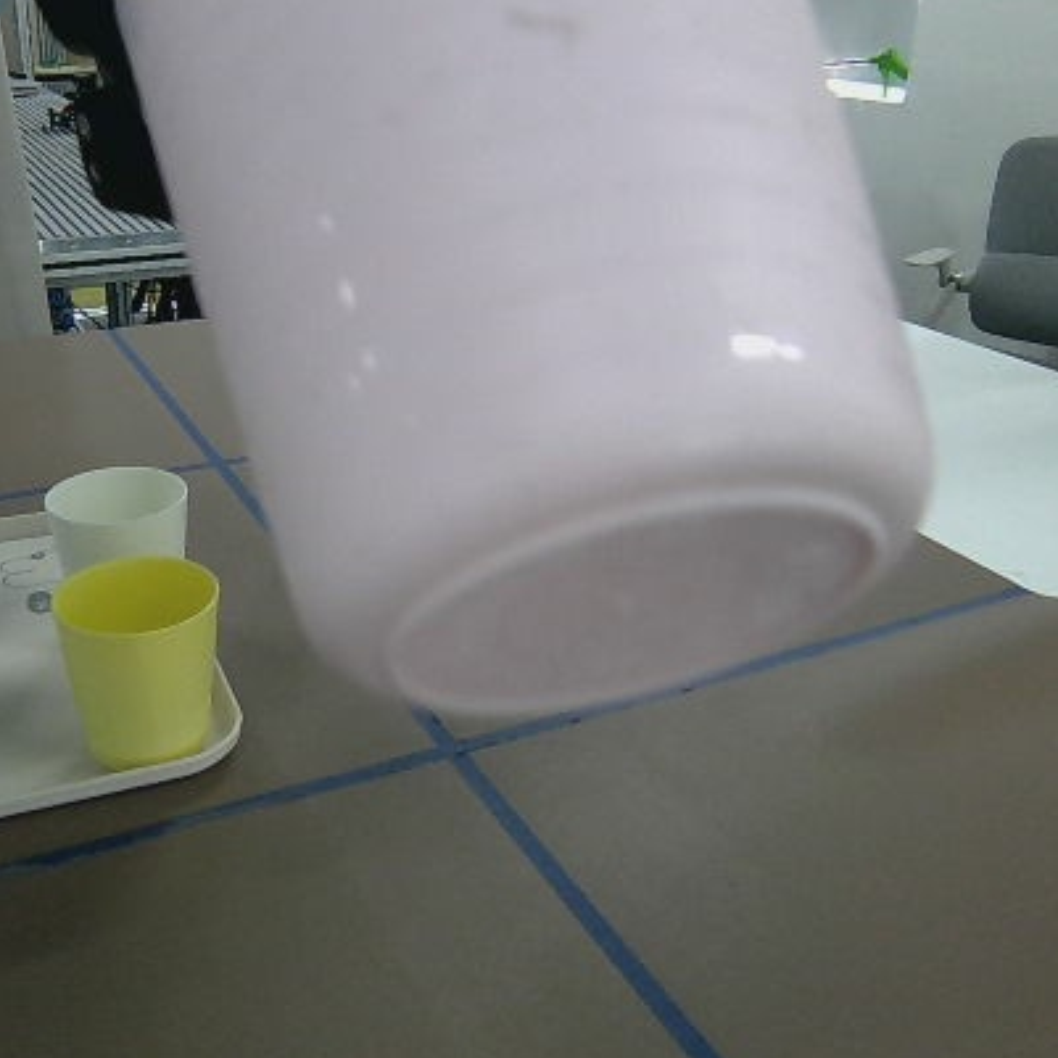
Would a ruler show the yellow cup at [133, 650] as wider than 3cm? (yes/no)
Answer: yes
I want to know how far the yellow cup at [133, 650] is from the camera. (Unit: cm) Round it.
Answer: about 54cm
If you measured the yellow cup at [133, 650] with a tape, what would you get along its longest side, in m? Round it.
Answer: about 0.10m
